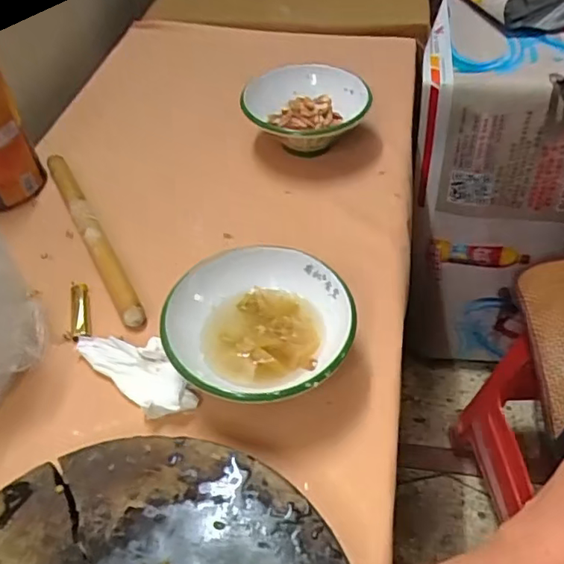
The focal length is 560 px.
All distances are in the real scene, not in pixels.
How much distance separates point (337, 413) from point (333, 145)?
0.413 metres

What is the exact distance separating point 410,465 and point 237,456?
824mm

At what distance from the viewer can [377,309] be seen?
65.5 centimetres

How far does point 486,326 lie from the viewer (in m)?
1.259

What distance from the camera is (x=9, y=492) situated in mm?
485

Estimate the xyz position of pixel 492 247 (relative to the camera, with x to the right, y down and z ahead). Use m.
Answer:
(0.408, -0.067, 1.097)

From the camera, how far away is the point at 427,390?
135.2 centimetres

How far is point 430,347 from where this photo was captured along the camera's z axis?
4.329ft

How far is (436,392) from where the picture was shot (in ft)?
4.423

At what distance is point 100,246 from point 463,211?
665 mm

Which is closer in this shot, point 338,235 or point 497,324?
point 338,235

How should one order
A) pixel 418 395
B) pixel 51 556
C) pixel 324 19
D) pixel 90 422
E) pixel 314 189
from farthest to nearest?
pixel 324 19, pixel 418 395, pixel 314 189, pixel 90 422, pixel 51 556

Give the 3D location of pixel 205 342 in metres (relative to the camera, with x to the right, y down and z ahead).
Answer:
(-0.079, 0.063, 0.582)

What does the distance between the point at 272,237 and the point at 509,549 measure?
63.5 cm

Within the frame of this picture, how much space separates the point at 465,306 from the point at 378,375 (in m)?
0.694

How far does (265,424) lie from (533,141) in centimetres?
68.0

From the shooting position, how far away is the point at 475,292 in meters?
1.192

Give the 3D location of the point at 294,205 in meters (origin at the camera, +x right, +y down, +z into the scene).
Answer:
(0.018, -0.111, 0.822)

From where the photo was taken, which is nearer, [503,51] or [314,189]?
[314,189]

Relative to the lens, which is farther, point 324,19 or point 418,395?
point 324,19

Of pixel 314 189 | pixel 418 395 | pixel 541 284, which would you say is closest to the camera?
pixel 314 189

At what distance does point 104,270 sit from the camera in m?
0.692

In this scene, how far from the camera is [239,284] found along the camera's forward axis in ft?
2.046
